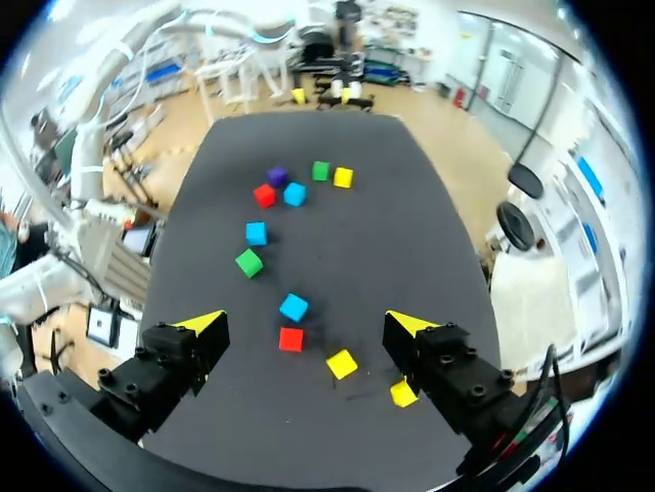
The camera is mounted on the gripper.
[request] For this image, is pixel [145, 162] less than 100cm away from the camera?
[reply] No.
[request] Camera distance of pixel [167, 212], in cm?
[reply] Approximately 139.4cm.
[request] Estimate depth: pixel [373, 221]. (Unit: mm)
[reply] Approximately 415mm.
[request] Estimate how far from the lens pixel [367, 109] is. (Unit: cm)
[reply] Approximately 225.6cm.
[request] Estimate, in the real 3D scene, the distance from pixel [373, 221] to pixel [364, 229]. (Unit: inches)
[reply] Approximately 1.0in.
